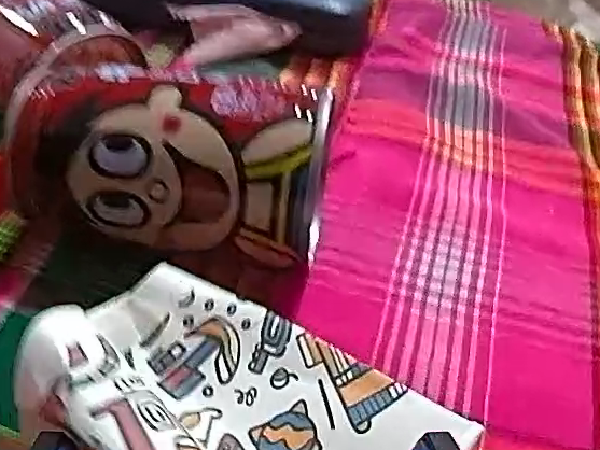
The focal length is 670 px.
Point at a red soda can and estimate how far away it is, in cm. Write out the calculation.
Position in the image: (166, 158)
Edge pixels: (151, 247), (176, 70)
Size in pixels = sqrt((176 - 151)^2 + (247 - 70)^2) = 179 px
True size ≈ 4.7 cm
Distance from the camera = focal length * true size / size in pixels = 670 * 4.7 / 179 = 17.6 cm
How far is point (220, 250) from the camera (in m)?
0.173
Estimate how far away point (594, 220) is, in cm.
21.3
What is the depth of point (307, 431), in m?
0.129
